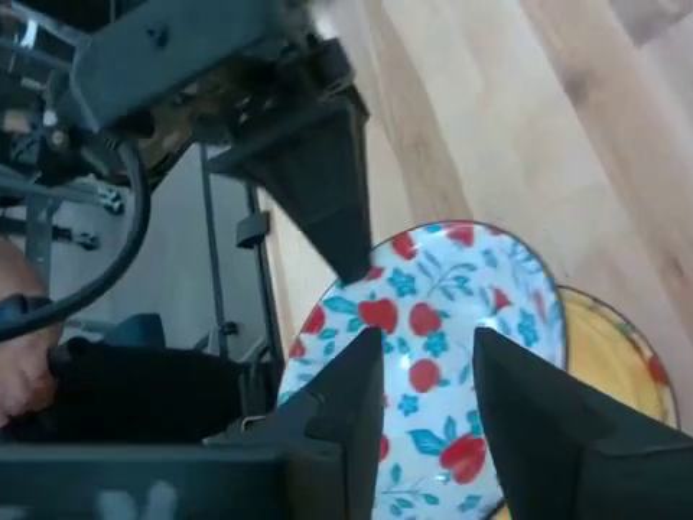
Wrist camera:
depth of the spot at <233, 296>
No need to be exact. The depth is 85 in.
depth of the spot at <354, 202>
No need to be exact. The depth is 7 in.
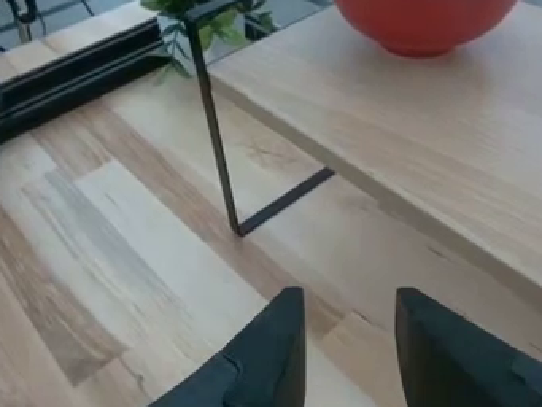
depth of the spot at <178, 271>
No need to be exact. The depth is 15 in.
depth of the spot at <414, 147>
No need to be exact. The depth is 10 in.
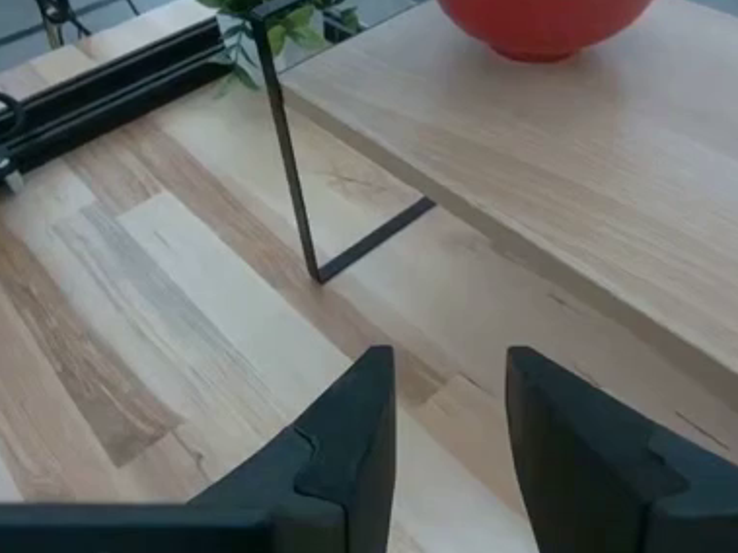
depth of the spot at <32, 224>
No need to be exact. The depth is 19 in.
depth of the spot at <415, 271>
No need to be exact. The depth is 16 in.
